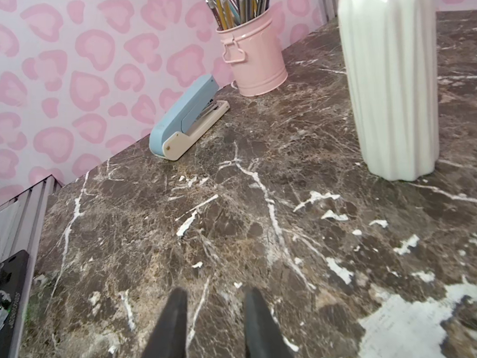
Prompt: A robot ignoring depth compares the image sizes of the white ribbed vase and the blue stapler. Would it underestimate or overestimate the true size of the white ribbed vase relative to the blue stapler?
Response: Overestimate.

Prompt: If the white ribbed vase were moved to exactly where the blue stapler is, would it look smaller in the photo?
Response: Yes.

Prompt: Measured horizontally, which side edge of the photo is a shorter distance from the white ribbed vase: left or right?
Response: Right.

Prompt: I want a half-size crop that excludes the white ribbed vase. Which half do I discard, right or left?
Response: Right.

